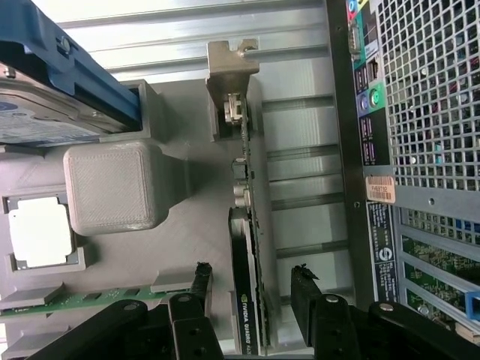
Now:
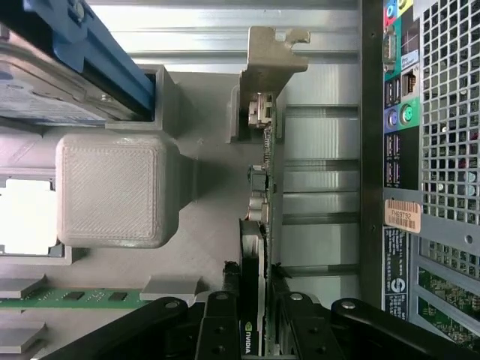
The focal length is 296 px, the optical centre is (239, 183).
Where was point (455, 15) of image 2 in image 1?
[402, 7]
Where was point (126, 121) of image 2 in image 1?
[117, 133]
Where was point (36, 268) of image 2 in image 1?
[55, 276]
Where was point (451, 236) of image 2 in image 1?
[421, 202]
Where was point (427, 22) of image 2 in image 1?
[381, 14]
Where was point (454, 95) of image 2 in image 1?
[408, 77]
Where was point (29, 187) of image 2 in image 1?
[40, 201]
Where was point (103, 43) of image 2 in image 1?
[91, 67]
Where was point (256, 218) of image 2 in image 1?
[241, 204]
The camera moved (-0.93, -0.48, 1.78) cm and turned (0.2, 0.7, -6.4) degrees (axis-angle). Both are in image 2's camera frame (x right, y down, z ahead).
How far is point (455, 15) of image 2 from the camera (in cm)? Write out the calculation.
In image 1: (402, 7)
Lens distortion: small
Without the rotation = (402, 7) rotated by (-0.2, -0.7, 6.4) degrees = (415, 28)
Shift in x = 415 − 455 = -40 px
Pixels from centre = 415 − 239 = 176 px
Depth = (focal length × move right − pixels from centre × move ahead) / shift = (296 × (-0.93) − 176 × 1.78) / (-40) = (-275.28 − 313.28) / (-40) = -588.56 / (-40) = 14.7 cm
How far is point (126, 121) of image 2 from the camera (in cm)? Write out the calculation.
In image 1: (117, 133)
Lens distortion: small
Without the rotation = (117, 133) rotated by (-0.2, -0.7, 6.4) degrees = (119, 120)
Shift in x = 119 − 126 = -7 px, too small to triangulate
Depth ≈ 17.4 cm
